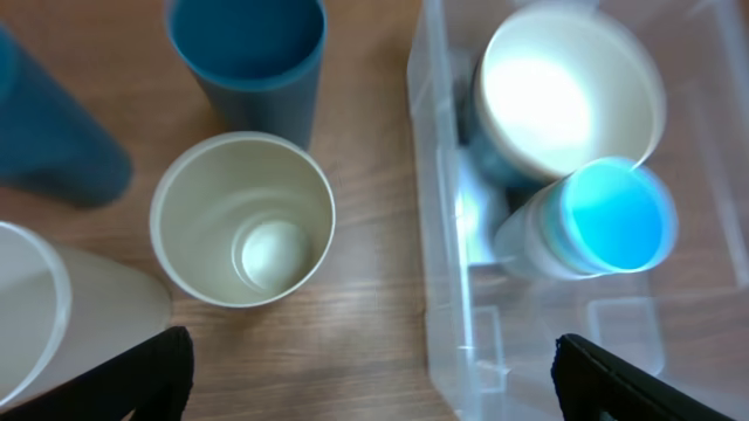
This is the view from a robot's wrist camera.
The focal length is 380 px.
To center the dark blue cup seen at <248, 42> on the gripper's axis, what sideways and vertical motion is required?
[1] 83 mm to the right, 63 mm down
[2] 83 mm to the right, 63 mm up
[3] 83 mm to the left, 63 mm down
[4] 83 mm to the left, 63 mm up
[4]

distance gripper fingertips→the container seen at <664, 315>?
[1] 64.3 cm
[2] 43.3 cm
[2]

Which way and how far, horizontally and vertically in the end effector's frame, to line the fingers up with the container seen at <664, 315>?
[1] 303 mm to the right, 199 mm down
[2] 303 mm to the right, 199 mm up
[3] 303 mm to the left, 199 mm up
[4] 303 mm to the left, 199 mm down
[1]

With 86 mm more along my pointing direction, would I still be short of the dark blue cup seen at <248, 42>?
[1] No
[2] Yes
[2]

